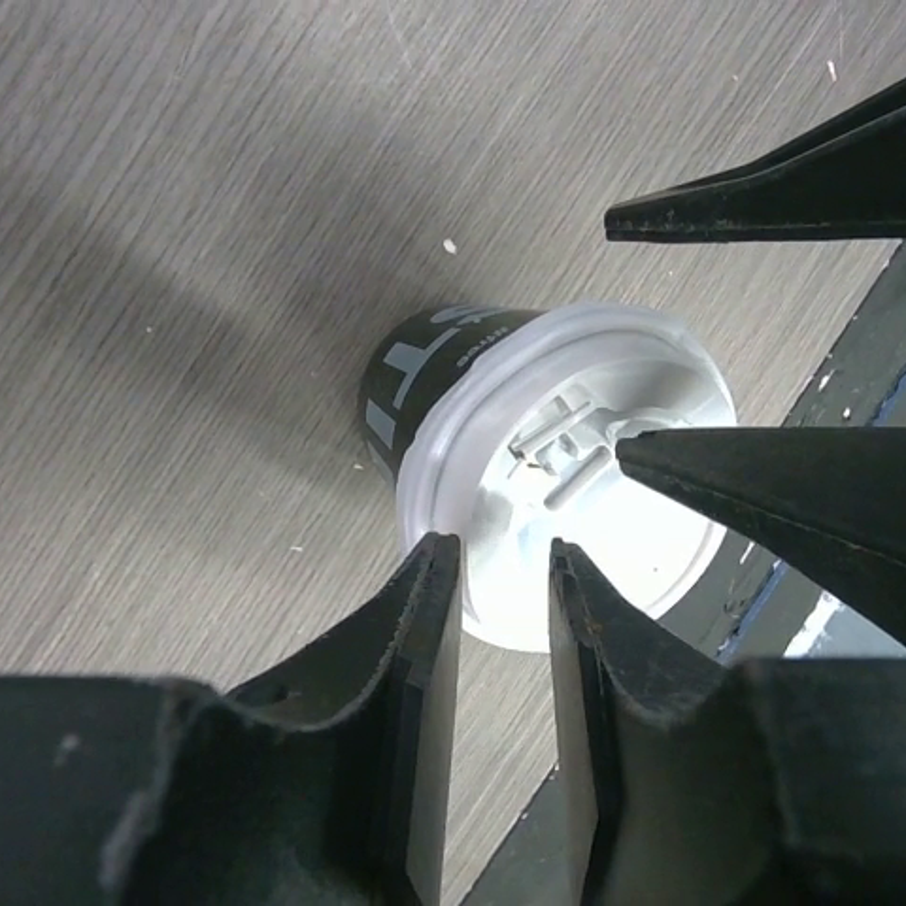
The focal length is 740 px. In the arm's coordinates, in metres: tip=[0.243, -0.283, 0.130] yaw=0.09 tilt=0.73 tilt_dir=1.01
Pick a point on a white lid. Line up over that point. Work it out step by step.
White lid: at (510, 470)
Where the gripper would land: (474, 525)
Gap right in the image ≈ 0.009 m
Gap up in the image ≈ 0.010 m
Image right, in the arm's axes = (cos(yaw), sin(yaw)) = (cos(0.09), sin(0.09)) = (0.996, 0.090)
Image up, in the arm's axes = (-sin(yaw), cos(yaw)) = (-0.090, 0.996)
Move = gap right × image right + gap up × image up = 0.009 × (0.996, 0.090) + 0.010 × (-0.090, 0.996) = (0.008, 0.011) m
Goal = tip + move = (0.243, -0.283) + (0.008, 0.011) = (0.251, -0.272) m
Length of the move = √(0.008² + 0.011²) = 0.014 m
Lined up before moving (within 0.02 m)? 0.014 < 0.02, so yes
